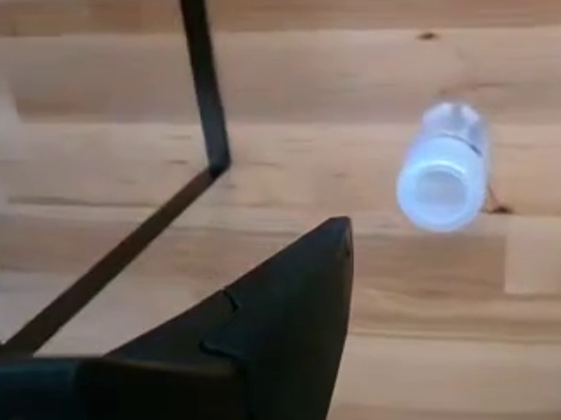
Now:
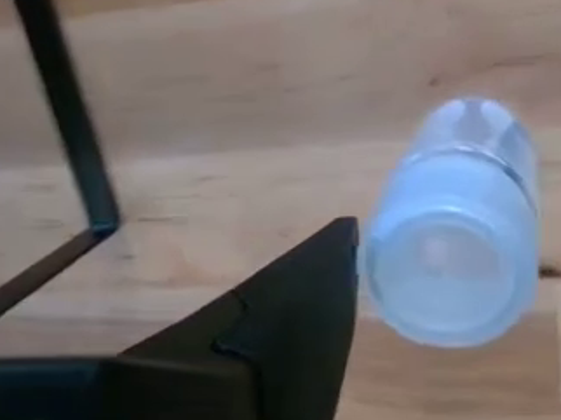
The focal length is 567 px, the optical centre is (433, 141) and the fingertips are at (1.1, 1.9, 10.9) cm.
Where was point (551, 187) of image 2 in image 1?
[504, 159]
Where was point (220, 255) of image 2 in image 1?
[295, 188]
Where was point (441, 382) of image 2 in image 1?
[429, 278]
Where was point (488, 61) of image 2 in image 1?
[476, 83]
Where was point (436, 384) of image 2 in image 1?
[424, 278]
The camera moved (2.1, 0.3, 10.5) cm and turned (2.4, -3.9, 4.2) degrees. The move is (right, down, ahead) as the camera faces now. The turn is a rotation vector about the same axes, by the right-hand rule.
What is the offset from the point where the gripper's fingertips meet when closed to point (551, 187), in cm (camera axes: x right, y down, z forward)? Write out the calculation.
Match in image 1: (504, 159)
Lens distortion: small, but the parallax is too slight for a reliable depth
Depth by eye ~ 15.7 cm
Right of the camera = (x - centre x) * depth / focal length = (551 - 433) * 15.7 / 567 = 3.3 cm
Down from the camera = (y - centre y) * depth / focal length = (187 - 141) * 15.7 / 567 = 1.3 cm
From the fingertips = (right, down, depth) - fingertips = (3.3, 1.3, 15.7) - (1.1, 1.9, 10.9) = (2.2, -0.6, 4.8) cm
If I closed now, would that point be between the fingertips? no
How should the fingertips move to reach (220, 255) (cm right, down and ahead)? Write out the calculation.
Match in image 1: (295, 188)
Lens distortion: small
Without the rotation = (295, 188) rotated by (-2.4, 3.9, -4.2) degrees = (339, 220)
Disparity in x = 339 - 220 = 119 px
Pixels from centre = 339 - 433 = -94 px
Depth = (focal length * move right - pixels from centre * move ahead) / disparity = (567 * 2.1 - (-94) * 10.5) / 119 = (1190.7 - (-987)) / 119 = 2177.7 / 119 = 18.3 cm
Right of the camera = (x - centre x) * depth / focal length = (220 - 433) * 18.3 / 567 = -6.9 cm
Down from the camera = (y - centre y) * depth / focal length = (255 - 141) * 18.3 / 567 = 3.7 cm
From the fingertips = (right, down, depth) - fingertips = (-6.9, 3.7, 18.3) - (1.1, 1.9, 10.9) = (-8.0, 1.8, 7.4) cm
If I closed now, would that point be between the fingertips? no
